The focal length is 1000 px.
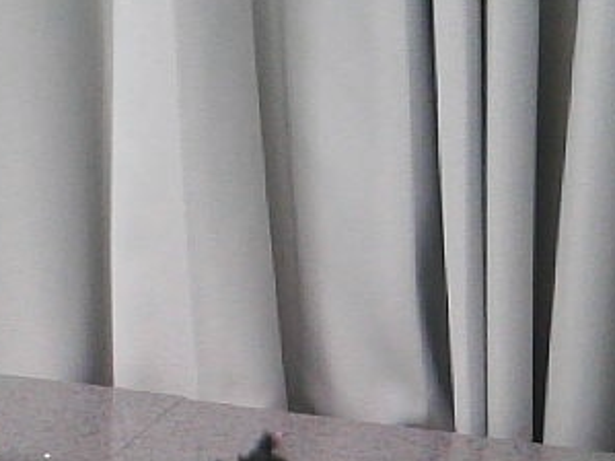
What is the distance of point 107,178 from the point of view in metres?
0.745

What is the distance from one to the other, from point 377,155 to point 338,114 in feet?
0.130

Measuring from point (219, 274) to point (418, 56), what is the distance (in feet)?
0.650

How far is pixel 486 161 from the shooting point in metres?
0.670

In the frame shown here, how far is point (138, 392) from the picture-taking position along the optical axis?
71.5 centimetres

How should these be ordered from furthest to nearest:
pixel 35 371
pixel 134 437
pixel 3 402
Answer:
pixel 35 371 > pixel 3 402 > pixel 134 437

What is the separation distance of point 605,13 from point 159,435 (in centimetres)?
38.0

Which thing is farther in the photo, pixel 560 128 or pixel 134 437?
pixel 560 128

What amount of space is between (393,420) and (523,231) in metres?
0.167

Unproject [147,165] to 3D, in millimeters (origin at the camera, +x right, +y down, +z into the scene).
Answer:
(-112, -45, 696)

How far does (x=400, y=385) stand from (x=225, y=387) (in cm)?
12.5

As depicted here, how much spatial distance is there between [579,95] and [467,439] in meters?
0.231

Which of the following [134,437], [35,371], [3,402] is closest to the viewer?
[134,437]

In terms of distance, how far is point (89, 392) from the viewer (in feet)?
2.316

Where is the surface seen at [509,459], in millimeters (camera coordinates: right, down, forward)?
(123, 141, 623)

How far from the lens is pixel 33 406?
2.185 feet

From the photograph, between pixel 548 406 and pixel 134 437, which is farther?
pixel 548 406

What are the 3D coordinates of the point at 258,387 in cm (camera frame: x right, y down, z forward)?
(-3.5, 11.1, 70.6)

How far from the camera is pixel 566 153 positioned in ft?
2.191

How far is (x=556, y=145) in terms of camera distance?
0.673 metres

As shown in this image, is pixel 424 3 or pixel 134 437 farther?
pixel 424 3

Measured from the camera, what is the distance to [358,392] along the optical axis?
2.384 feet

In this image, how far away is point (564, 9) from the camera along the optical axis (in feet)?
2.159
